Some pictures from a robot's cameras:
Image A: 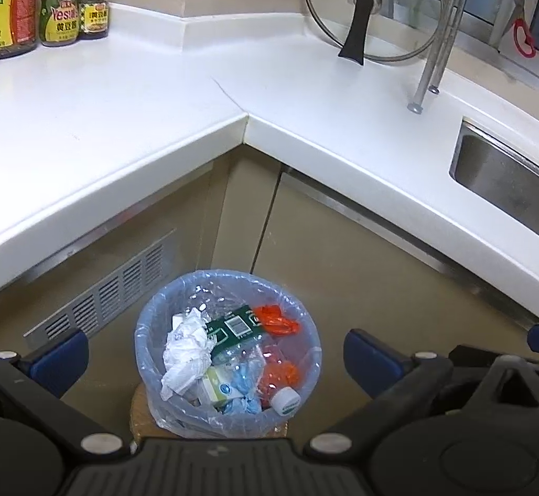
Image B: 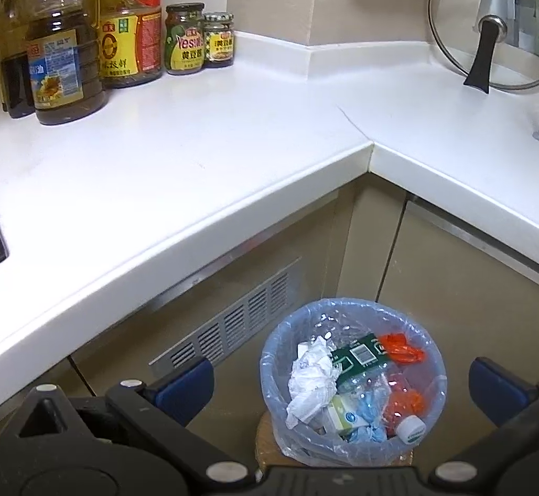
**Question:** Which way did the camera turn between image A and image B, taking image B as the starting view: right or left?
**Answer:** right

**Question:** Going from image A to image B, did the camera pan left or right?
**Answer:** left

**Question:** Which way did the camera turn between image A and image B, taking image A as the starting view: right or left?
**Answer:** left

